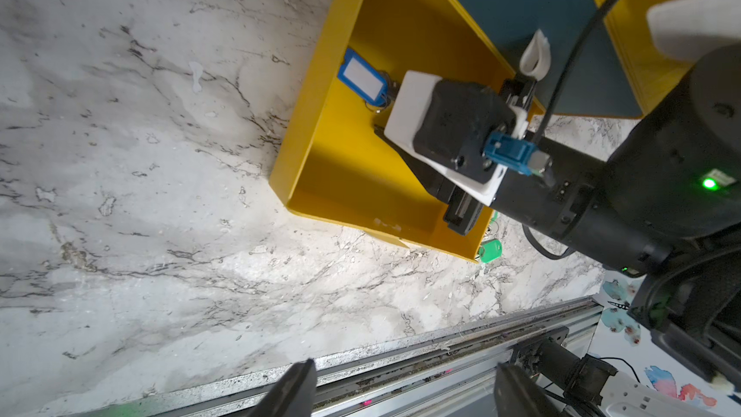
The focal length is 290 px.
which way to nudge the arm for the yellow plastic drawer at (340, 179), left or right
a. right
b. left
b
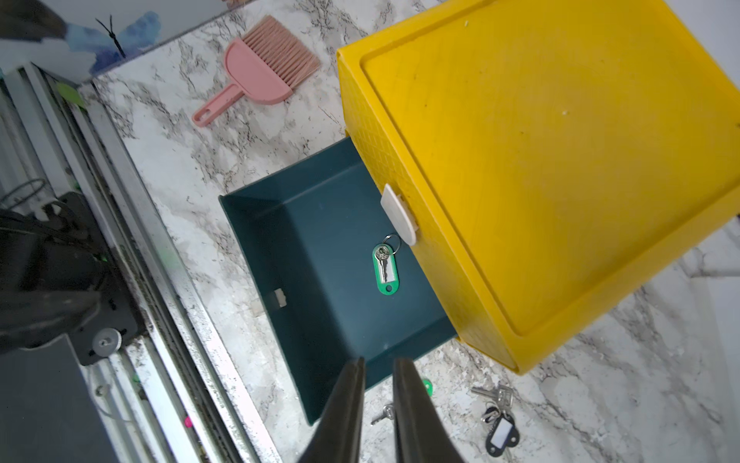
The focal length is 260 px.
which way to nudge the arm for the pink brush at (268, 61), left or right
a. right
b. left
b
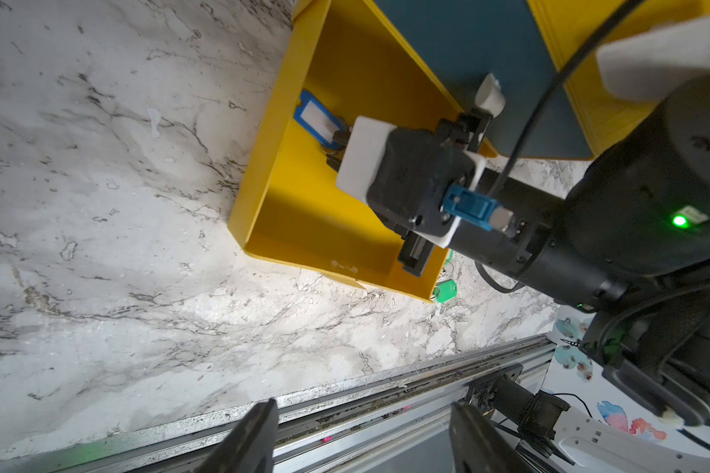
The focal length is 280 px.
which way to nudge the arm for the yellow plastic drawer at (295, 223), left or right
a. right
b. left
b
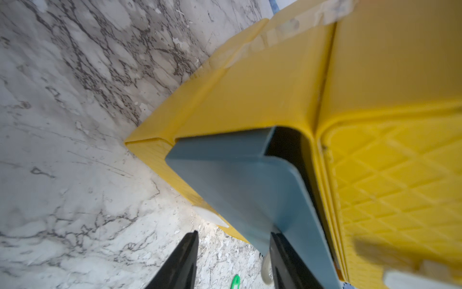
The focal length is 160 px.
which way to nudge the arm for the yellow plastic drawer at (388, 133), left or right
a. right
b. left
a
